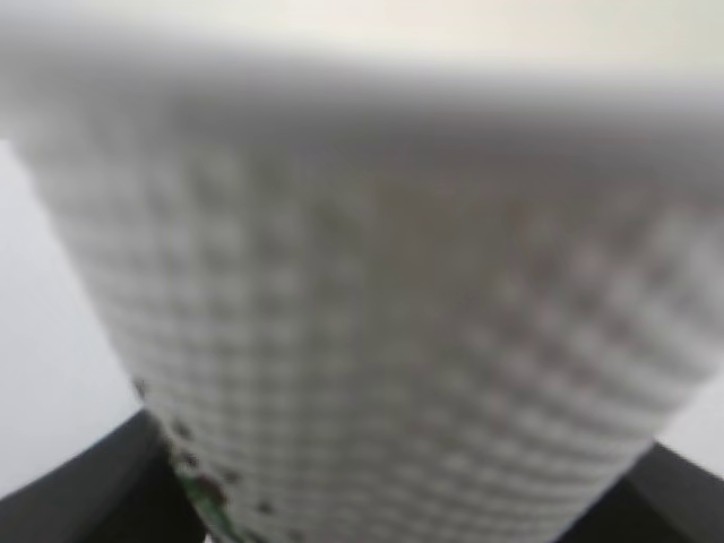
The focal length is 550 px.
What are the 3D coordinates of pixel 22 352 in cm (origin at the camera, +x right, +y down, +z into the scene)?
(-9.4, 2.7, 15.5)

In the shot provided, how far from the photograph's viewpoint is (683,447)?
5.52 inches

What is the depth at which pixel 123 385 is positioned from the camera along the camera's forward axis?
5.82 inches

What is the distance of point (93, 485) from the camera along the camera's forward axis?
0.228 ft

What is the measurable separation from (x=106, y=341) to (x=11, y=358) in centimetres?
2.4

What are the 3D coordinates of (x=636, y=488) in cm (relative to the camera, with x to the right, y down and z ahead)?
(3.4, 2.9, 7.0)

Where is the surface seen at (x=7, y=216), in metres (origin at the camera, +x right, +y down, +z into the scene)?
(-0.130, -0.013, 0.206)

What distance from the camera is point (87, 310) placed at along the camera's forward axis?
16.9 cm

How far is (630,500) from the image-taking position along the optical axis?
0.230 feet

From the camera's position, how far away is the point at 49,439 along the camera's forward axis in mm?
134

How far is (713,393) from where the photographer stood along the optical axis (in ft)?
0.50

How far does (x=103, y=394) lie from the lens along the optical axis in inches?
5.71

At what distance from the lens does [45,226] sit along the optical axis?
0.20m
